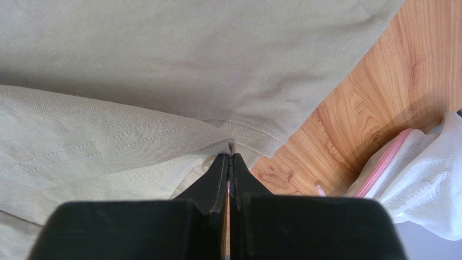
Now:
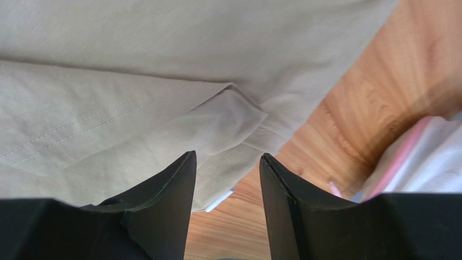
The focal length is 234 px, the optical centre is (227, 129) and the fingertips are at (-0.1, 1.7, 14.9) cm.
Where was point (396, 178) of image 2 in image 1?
[377, 184]
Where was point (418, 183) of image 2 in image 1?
[397, 190]
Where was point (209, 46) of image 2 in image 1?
[219, 54]
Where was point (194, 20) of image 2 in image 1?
[208, 30]
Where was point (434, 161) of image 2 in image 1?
[411, 170]
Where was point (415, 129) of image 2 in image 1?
[396, 140]
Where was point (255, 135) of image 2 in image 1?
[255, 139]
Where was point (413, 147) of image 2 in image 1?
[393, 156]
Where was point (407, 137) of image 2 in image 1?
[389, 147]
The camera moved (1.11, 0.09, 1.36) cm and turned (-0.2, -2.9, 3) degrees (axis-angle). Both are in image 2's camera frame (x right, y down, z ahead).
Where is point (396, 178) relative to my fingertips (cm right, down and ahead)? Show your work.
Same point in image 1: (377, 184)
Lens distortion: small
With the camera's turn undone = (377, 184) rotated by (0.2, 2.9, -3) degrees = (397, 177)
Parallax in x = 397 - 396 = 1 px, too small to triangulate
Depth by eye ≈ 24.6 cm
Right of the camera ≈ 18.0 cm
Down from the camera ≈ 5.3 cm
Offset = (right, down, depth) - fingertips = (18.0, 5.3, 24.6) - (-0.1, 1.7, 14.9) = (18.1, 3.6, 9.7) cm
Would closing now pinch that exact spot? no
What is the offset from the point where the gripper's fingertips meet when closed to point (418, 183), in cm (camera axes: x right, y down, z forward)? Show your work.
Same point in image 1: (397, 190)
Lens distortion: small
With the camera's turn undone = (397, 190) rotated by (0.2, 2.9, -3) degrees = (419, 182)
Parallax in x = 419 - 418 = 1 px, too small to triangulate
Depth by eye ≈ 24.1 cm
Right of the camera ≈ 20.0 cm
Down from the camera ≈ 5.7 cm
Offset = (right, down, depth) - fingertips = (20.0, 5.7, 24.1) - (-0.1, 1.7, 14.9) = (20.1, 4.0, 9.2) cm
Would closing now pinch that exact spot? no
